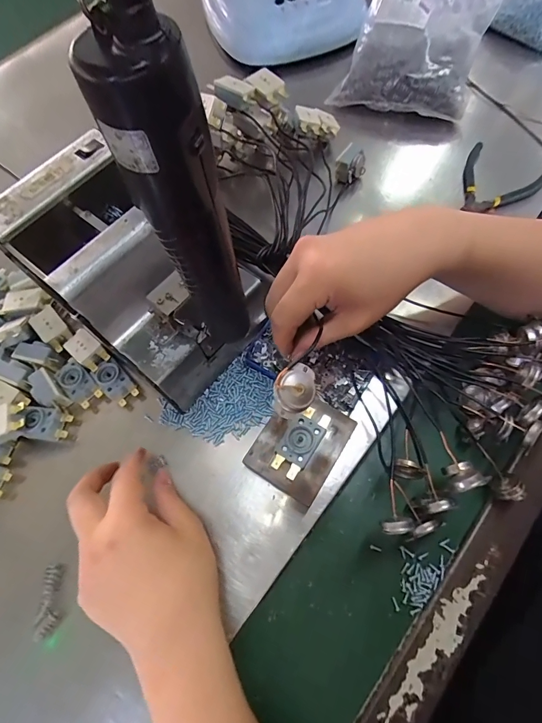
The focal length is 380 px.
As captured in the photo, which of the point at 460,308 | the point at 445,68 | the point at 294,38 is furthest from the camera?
the point at 294,38

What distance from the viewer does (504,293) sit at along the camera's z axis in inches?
11.87

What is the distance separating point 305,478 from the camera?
0.980 ft

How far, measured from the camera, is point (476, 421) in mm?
339

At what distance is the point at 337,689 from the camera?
282 mm

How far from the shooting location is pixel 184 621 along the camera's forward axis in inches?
9.61

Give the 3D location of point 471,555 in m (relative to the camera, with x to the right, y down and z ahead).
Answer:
(0.164, 0.159, 0.308)

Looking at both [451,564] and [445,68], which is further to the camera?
[445,68]

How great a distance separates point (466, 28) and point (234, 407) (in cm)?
58.7

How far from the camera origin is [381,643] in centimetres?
29.0

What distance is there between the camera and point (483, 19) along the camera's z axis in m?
0.520

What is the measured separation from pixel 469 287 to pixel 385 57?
36.1cm

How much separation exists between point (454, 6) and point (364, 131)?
18.0 centimetres

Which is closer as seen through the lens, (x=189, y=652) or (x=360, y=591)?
(x=189, y=652)

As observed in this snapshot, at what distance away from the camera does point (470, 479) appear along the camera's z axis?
272 millimetres

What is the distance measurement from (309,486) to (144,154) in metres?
0.248

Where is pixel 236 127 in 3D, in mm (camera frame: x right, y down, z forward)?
(-39, -267, 429)

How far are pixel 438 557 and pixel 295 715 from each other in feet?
0.523

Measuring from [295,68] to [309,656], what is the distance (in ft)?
2.324

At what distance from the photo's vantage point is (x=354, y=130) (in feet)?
1.719

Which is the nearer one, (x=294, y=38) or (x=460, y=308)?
(x=460, y=308)

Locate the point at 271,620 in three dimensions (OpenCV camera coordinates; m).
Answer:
(0.000, 0.206, 0.300)

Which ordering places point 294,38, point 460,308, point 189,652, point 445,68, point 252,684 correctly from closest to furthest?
point 189,652, point 252,684, point 460,308, point 445,68, point 294,38
